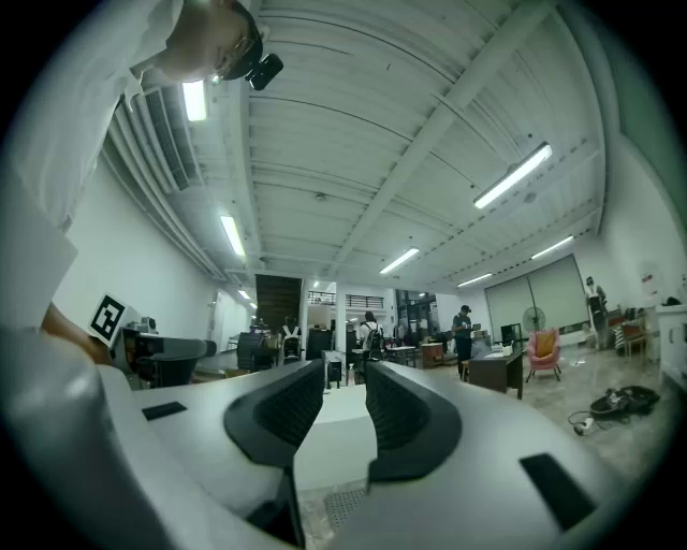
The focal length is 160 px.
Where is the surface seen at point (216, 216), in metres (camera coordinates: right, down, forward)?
(-2.040, -0.991, 2.096)

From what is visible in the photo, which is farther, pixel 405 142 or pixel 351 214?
pixel 351 214

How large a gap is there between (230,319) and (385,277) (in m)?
5.436

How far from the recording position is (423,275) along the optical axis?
4.514 metres

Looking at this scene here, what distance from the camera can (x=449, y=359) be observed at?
174.80 inches

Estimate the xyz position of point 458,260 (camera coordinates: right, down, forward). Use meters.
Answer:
(2.894, -0.467, 3.632)

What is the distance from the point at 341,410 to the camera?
101.8cm

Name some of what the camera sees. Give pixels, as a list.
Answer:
- tub (338,431)
- mat (341,504)

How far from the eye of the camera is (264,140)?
49.42 inches

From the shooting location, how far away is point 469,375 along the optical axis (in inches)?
57.66

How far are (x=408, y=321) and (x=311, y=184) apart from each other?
16.476 ft

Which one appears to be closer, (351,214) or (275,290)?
(351,214)

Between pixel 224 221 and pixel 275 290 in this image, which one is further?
pixel 275 290

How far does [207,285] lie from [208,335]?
1.456 metres

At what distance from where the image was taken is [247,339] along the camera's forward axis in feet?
10.589

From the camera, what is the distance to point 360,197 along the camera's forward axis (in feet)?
6.786

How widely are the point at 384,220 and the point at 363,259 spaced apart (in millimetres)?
1338

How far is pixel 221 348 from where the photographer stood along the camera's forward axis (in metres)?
4.445
